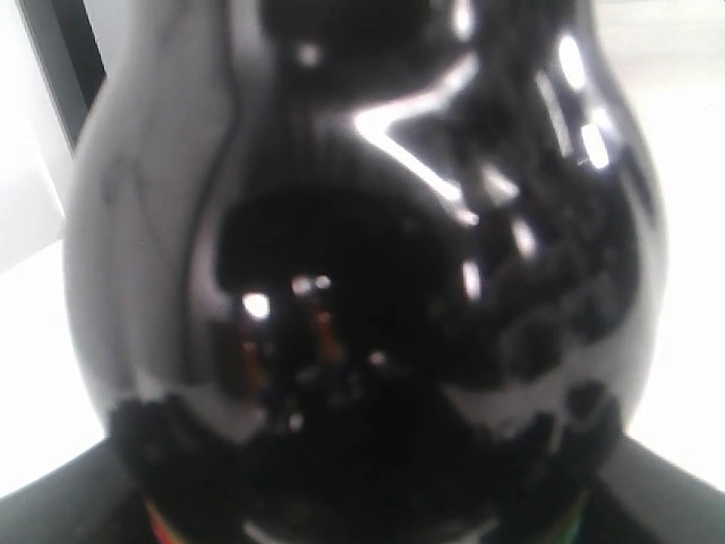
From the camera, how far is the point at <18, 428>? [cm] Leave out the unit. 28.5
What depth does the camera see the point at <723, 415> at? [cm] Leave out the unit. 24.0
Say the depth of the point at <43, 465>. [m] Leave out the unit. 0.261
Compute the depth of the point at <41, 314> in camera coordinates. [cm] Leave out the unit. 37.1
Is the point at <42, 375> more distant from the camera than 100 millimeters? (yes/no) yes
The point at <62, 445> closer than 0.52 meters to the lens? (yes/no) yes
